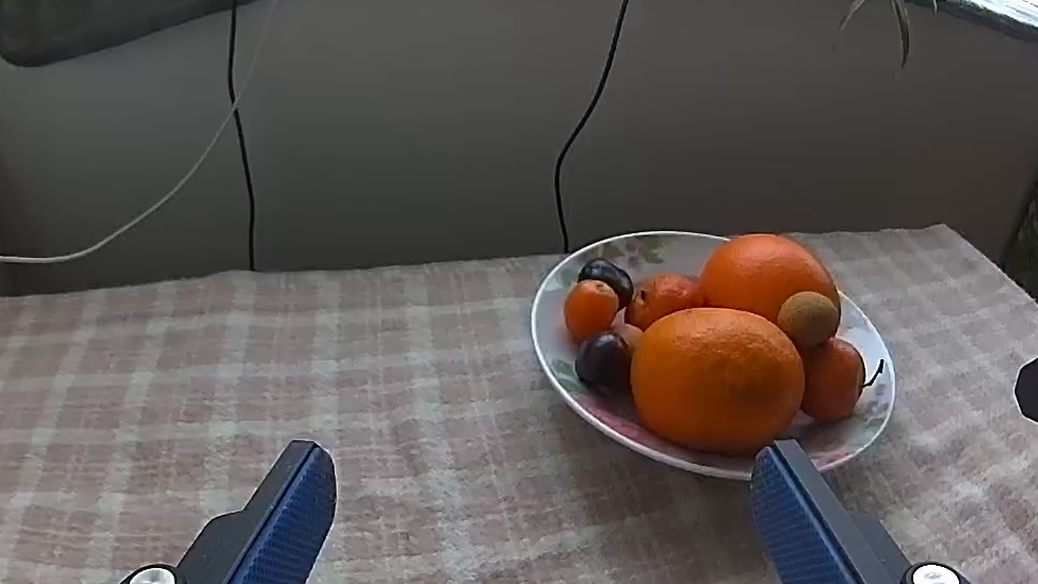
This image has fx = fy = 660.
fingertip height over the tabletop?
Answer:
11.3 cm
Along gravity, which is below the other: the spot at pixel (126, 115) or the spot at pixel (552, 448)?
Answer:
The spot at pixel (552, 448)
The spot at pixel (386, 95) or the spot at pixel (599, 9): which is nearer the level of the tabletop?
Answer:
The spot at pixel (386, 95)
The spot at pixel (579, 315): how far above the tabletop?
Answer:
3.8 cm
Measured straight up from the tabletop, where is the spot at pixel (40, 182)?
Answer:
1.8 cm
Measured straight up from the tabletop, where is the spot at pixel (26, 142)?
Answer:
5.3 cm
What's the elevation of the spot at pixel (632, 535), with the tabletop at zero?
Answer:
0.0 cm
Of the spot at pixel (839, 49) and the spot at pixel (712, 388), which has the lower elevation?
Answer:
The spot at pixel (712, 388)
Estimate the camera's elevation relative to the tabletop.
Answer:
21.4 cm
